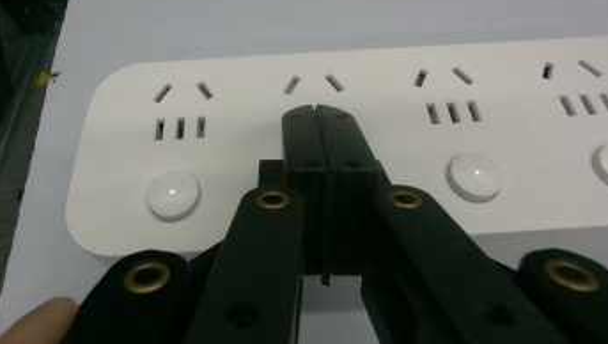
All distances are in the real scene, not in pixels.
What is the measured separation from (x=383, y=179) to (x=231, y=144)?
48mm

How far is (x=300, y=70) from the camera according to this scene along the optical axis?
126 millimetres

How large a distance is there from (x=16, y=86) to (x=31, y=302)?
3.832 ft

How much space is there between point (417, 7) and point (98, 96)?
15.8 centimetres

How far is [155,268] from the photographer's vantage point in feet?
0.205

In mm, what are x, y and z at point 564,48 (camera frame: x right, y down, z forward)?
(89, -42, 133)

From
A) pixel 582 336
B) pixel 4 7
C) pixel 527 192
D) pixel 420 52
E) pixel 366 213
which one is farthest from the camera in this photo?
pixel 4 7

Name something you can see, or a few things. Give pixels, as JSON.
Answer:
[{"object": "white power strip", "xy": [373, 135]}]

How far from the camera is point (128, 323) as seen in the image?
0.052 meters

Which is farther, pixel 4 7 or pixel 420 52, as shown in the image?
pixel 4 7

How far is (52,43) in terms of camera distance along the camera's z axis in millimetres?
1092

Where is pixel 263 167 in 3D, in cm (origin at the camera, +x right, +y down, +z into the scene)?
(-1.1, -0.1, 9.9)

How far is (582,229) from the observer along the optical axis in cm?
10.4

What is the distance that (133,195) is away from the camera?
104mm

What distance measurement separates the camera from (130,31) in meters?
0.187

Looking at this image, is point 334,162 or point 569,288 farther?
point 334,162

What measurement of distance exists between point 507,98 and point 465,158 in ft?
0.096

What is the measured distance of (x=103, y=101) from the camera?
11.9 cm
